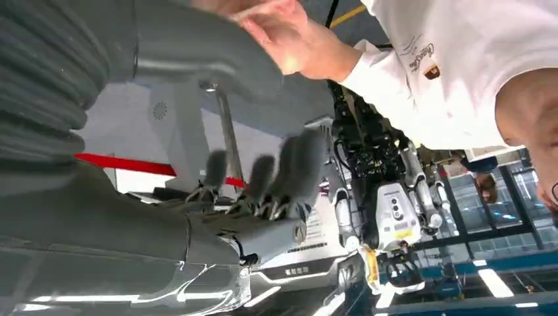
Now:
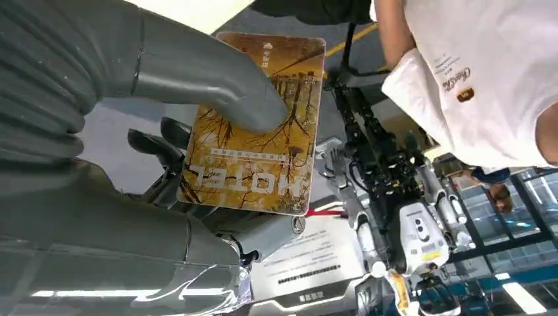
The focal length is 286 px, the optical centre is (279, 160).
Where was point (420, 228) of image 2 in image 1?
[396, 207]
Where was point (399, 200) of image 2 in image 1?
[378, 179]
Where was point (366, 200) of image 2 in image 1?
[348, 178]
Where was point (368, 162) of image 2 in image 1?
[353, 141]
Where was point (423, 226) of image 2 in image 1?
[398, 205]
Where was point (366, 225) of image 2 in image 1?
[344, 201]
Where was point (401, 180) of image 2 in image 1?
[383, 161]
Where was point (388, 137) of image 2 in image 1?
[375, 118]
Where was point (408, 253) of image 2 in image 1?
[381, 230]
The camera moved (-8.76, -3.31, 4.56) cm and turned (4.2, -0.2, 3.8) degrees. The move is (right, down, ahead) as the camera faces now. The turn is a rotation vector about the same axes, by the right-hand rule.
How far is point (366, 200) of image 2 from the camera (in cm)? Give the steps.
Same point in image 1: (348, 178)
Lens distortion: small
Without the rotation = (348, 178) rotated by (-4.2, 0.2, -3.8) degrees = (351, 194)
Parallax in x = 351 - 366 = -15 px
Pixels from centre = 351 - 279 = 72 px
Depth = (focal length × move right - pixels from centre × move ahead) / parallax = (286 × (-8.76) - 72 × 4.56) / (-15) = (-2505.36 - 328.32) / (-15) = -2833.68 / (-15) = 188.9 cm
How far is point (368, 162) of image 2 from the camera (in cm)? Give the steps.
Same point in image 1: (353, 141)
Lens distortion: small
Without the rotation = (353, 141) rotated by (-4.2, 0.2, -3.8) degrees = (353, 157)
Parallax in x = 353 - 368 = -15 px
Pixels from centre = 353 - 279 = 74 px
Depth = (focal length × move right - pixels from centre × move ahead) / parallax = (286 × (-8.76) - 74 × 4.56) / (-15) = (-2505.36 - 337.44) / (-15) = -2842.8 / (-15) = 189.5 cm
